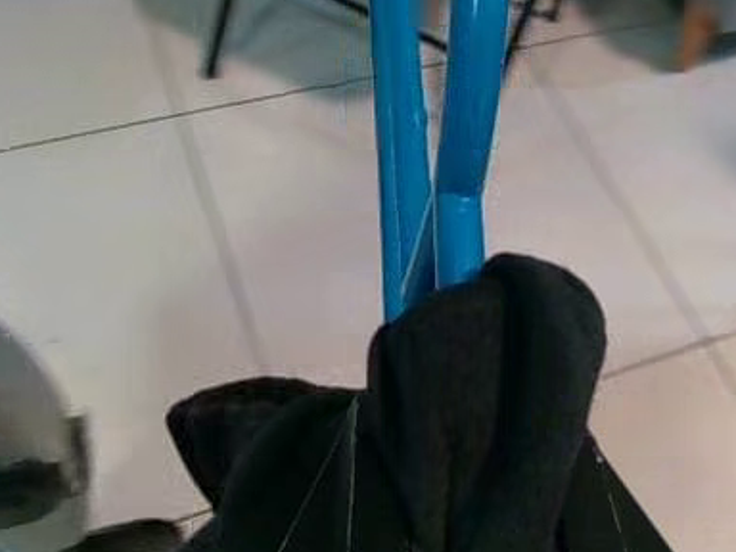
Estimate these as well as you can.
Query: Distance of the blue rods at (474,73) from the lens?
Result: Approximately 3.4 in.
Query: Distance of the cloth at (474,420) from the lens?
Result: Approximately 2.9 in.
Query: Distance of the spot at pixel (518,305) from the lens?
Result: Approximately 3.1 in.
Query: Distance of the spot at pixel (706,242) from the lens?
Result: Approximately 39.7 in.
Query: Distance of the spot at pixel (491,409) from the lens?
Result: Approximately 2.9 in.
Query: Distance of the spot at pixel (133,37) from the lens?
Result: Approximately 43.3 in.
